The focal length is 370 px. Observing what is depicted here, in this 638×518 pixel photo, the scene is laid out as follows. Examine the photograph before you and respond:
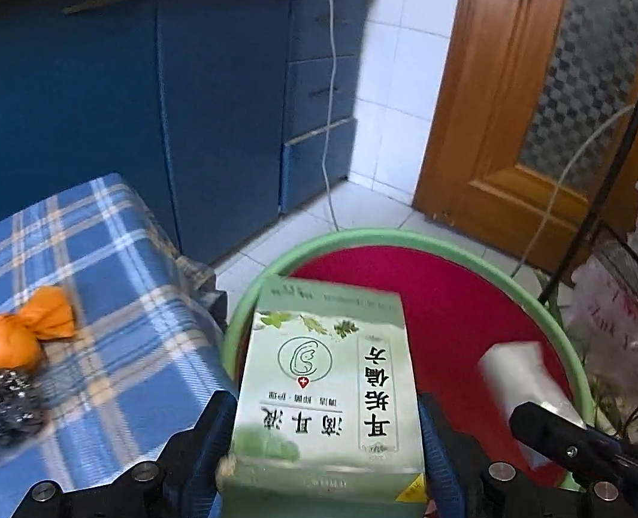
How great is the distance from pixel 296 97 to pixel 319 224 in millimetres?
429

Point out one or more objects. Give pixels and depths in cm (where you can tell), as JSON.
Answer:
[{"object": "blue plaid cloth", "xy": [96, 252], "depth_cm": 22.7}, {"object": "bin", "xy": [275, 265]}, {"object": "pale green carton", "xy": [324, 390], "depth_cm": 10.5}]

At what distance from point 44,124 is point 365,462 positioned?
628 millimetres

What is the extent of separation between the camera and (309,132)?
3.605 ft

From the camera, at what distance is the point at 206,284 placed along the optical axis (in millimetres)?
428

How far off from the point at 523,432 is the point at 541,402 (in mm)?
18

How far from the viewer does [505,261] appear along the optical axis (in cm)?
114.4

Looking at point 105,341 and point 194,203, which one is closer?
point 105,341

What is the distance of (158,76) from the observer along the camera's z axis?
0.59 m

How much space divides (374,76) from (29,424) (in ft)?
4.26

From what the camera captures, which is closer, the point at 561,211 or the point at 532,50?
the point at 532,50

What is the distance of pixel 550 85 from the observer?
813 millimetres

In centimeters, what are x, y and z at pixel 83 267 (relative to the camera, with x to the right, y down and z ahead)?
(-16.0, 0.2, 21.5)

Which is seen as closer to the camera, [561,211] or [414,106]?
[561,211]

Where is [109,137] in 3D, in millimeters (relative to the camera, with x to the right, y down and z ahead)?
(-371, -227, 559)

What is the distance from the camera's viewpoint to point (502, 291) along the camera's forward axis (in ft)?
0.90

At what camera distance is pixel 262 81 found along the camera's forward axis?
0.83 meters

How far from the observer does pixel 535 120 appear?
897mm
